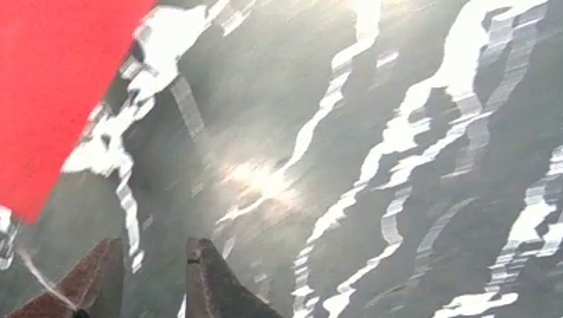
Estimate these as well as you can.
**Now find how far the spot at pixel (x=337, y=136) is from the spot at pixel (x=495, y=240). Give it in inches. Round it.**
3in

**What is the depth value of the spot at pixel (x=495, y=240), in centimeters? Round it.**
25cm

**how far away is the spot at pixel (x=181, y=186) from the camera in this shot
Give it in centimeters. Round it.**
21cm

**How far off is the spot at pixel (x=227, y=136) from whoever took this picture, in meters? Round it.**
0.21m

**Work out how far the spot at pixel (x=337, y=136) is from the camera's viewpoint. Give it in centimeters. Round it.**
22cm

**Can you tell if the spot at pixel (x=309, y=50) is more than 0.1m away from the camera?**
yes

